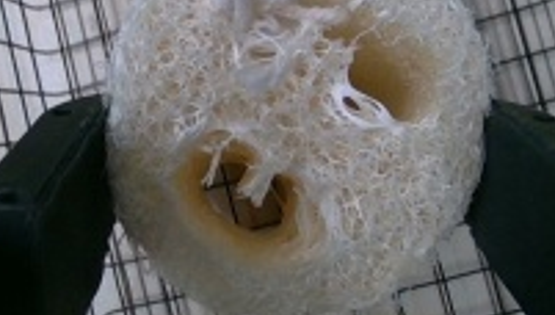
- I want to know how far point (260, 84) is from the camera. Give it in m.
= 0.083
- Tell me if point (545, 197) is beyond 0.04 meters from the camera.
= yes
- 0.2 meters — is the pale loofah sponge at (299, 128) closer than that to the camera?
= yes
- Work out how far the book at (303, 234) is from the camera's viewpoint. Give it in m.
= not in frame
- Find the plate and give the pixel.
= plate not visible
